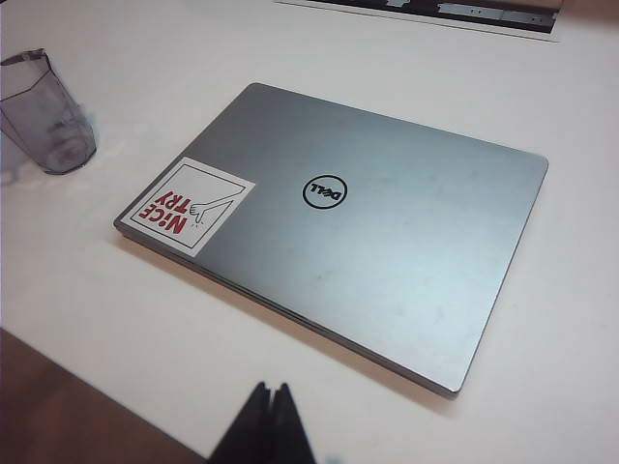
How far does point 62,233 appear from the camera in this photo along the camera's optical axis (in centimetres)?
43.3

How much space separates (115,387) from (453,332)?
0.819ft

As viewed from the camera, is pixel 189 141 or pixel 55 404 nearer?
pixel 55 404

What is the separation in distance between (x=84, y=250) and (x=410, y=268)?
0.300 metres

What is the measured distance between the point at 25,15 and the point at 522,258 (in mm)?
865

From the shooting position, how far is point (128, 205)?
0.444 meters

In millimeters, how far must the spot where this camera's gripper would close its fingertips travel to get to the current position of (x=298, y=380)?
231

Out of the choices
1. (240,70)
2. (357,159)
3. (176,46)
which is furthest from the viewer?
(176,46)

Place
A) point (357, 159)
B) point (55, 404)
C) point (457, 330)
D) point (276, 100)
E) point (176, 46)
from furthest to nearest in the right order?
point (176, 46) > point (276, 100) > point (357, 159) > point (55, 404) > point (457, 330)

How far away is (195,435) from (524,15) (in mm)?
592

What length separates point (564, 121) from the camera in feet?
1.431

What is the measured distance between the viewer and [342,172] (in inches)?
15.93

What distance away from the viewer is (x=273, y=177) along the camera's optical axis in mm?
412

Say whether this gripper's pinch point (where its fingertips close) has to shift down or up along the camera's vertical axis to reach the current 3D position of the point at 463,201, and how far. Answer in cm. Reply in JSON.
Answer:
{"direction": "up", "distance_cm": 6.1}

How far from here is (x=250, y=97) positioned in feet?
1.611

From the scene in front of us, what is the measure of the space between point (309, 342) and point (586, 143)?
319 millimetres

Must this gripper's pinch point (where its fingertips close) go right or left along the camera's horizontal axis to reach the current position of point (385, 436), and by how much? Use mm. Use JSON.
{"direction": "right", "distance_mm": 55}

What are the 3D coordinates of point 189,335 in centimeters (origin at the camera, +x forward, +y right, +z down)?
(34.8, -9.9, 8.3)

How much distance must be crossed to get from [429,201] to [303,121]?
163 mm

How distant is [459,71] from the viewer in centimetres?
50.4

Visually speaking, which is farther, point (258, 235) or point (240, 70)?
point (240, 70)

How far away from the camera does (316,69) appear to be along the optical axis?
1.784 feet

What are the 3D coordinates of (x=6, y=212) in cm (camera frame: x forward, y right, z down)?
(46.2, -32.3, -1.9)

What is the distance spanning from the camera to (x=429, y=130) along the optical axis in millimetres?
423

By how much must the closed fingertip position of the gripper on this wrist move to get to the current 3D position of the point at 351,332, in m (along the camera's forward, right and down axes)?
(0.217, 0.035, 0.035)

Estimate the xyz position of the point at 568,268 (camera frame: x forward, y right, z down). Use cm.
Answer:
(34.1, 19.5, 2.9)

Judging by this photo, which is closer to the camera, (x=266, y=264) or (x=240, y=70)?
(x=266, y=264)
